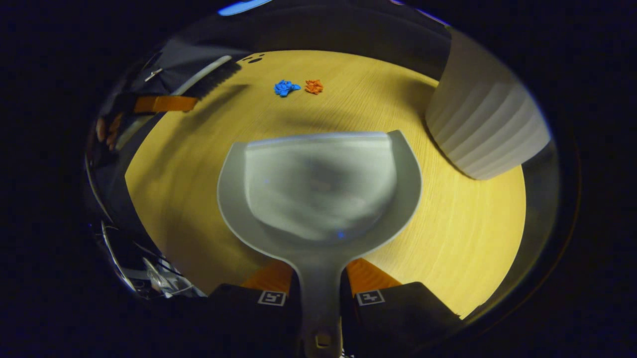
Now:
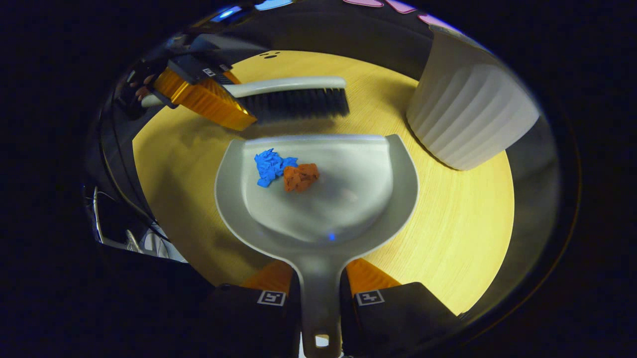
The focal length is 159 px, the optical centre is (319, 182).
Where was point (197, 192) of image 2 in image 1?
[210, 234]
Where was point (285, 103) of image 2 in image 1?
moved
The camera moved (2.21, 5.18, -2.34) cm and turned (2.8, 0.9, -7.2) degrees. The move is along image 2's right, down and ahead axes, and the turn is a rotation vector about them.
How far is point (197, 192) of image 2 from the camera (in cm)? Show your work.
Same point in image 1: (210, 234)
Lens distortion: too large to triangulate
Depth by eye ≈ 18.5 cm
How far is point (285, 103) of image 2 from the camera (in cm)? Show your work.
Same point in image 1: it moved, so can't triangulate
Depth by eye ≈ 14.3 cm
